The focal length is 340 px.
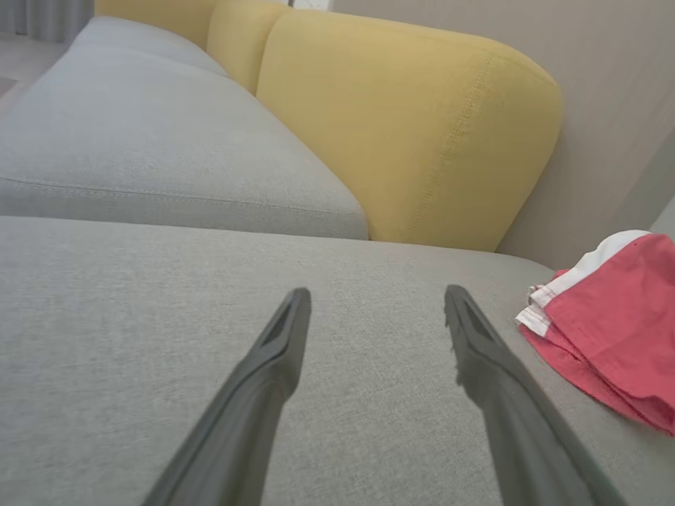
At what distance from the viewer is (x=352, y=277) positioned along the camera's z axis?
0.33 meters

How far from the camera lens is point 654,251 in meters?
0.28

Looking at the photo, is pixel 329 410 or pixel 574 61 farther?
pixel 574 61

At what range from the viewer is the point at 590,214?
2.065ft

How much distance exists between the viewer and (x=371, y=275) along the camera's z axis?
1.114 ft

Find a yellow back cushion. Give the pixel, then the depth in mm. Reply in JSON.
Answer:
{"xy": [410, 120], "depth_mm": 622}

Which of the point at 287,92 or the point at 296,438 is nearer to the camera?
the point at 296,438

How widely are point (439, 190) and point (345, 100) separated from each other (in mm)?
367

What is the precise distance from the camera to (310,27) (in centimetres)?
105.1

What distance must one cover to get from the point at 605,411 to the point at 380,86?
0.67 meters

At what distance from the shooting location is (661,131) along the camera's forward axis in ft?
1.77

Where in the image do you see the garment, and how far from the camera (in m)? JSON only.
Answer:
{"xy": [635, 338], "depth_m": 0.265}

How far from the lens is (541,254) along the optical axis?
0.71m

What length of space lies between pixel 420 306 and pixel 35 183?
442 mm

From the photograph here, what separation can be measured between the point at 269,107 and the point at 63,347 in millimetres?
1222

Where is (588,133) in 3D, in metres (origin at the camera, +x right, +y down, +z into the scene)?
(0.502, -0.242, 0.641)

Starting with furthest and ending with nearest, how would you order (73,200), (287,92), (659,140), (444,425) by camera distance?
(287,92) → (659,140) → (73,200) → (444,425)

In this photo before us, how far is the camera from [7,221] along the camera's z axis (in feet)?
0.92

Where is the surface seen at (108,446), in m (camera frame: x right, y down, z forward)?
(-0.097, 0.083, 0.149)
